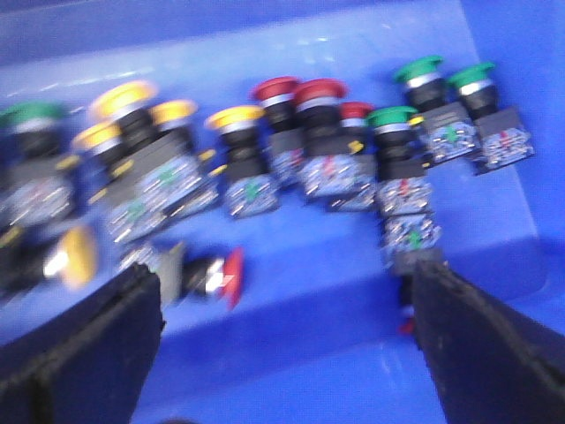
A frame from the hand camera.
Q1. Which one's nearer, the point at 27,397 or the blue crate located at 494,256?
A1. That would be the point at 27,397.

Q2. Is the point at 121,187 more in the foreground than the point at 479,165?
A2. yes

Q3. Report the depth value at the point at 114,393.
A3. It's 8.8 cm away.

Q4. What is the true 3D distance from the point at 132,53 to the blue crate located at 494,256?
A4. My estimate is 31.2 cm.

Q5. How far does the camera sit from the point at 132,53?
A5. Looks like 32.9 cm.

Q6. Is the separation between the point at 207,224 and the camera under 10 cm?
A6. no

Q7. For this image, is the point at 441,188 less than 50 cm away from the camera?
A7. yes

